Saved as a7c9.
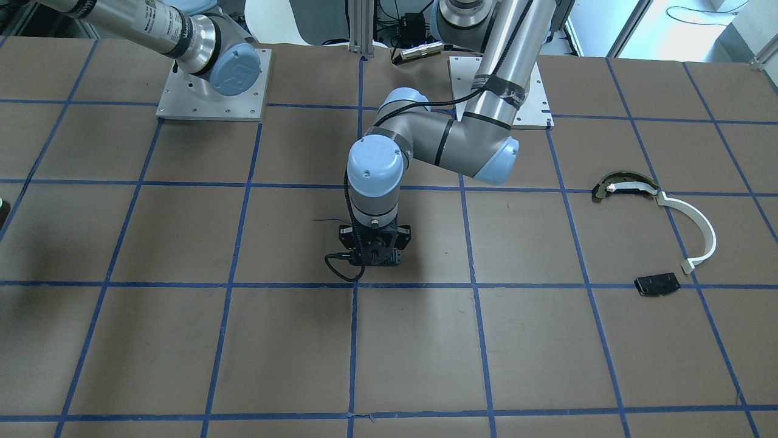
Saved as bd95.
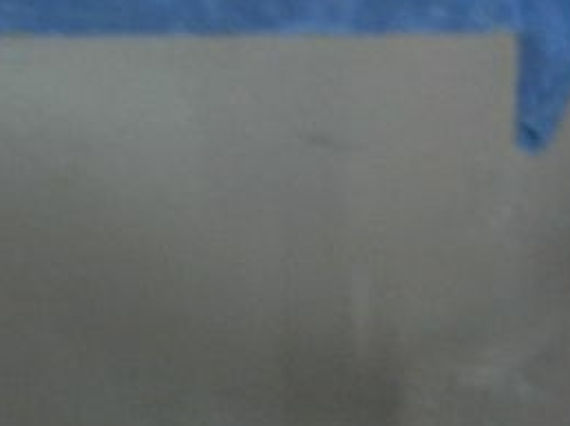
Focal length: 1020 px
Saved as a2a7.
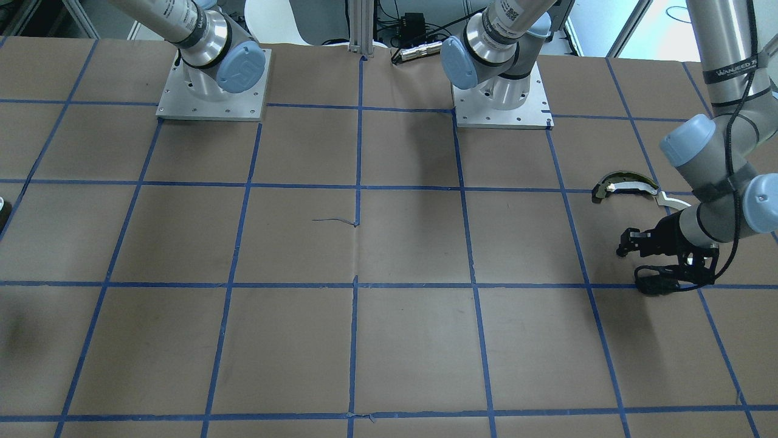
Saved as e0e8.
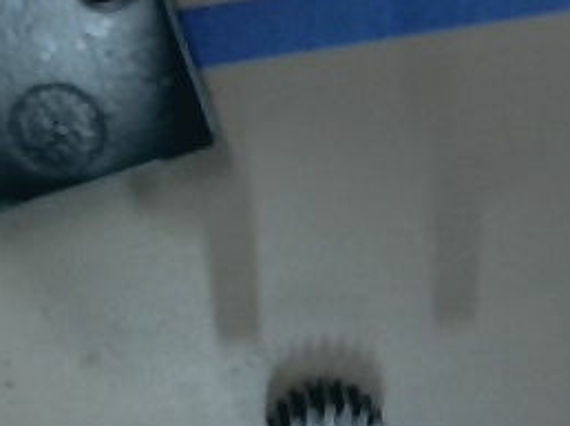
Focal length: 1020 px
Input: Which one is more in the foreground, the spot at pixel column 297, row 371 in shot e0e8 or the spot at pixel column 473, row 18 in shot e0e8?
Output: The spot at pixel column 473, row 18 in shot e0e8.
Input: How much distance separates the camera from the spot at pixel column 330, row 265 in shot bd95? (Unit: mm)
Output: I'd say 169 mm.
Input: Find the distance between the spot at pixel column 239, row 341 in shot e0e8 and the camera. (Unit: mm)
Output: I'd estimate 179 mm.
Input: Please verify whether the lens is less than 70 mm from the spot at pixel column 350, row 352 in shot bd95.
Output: No
